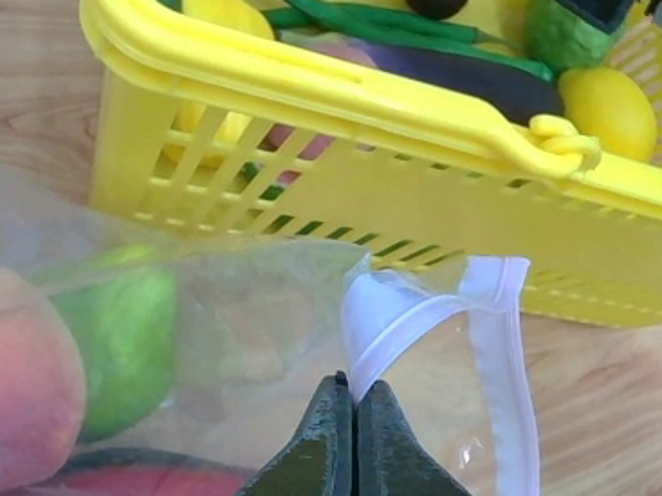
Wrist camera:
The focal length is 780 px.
<question>Estimate how far the surface at (652,78) lies from the surface at (397,148) in the physical scene.</question>
<answer>Approximately 42.0 cm.</answer>
<question>Give me the depth of the surface at (505,26).</question>
<answer>Approximately 59.4 cm.</answer>
<question>Which lies at a shorter distance from the camera: the surface at (635,478) or the surface at (381,473)?</question>
<answer>The surface at (381,473).</answer>
<question>Would you say the surface at (303,134) or the surface at (652,78) is farther from the camera?</question>
<answer>The surface at (652,78).</answer>
<question>Find the difference in distance from the camera, the surface at (608,139) versus the surface at (397,148).</question>
<answer>Approximately 28.8 cm.</answer>
<question>In three-dimensional space, how far apart are the surface at (381,473) and the surface at (608,139)?</question>
<answer>Approximately 48.9 cm.</answer>
